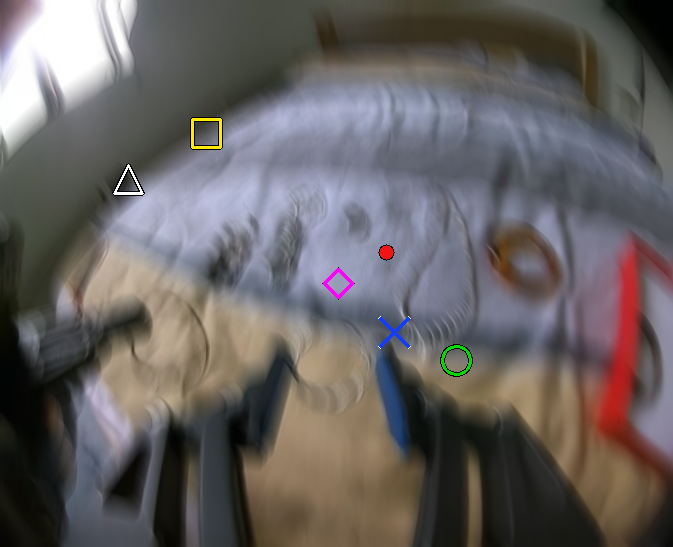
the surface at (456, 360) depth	154 millimetres.
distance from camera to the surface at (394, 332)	179 millimetres.
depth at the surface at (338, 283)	220 millimetres.
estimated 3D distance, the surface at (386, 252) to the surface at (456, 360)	114 millimetres.
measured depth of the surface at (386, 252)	229 millimetres.
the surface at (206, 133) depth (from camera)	1266 millimetres.
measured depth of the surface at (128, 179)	938 millimetres.
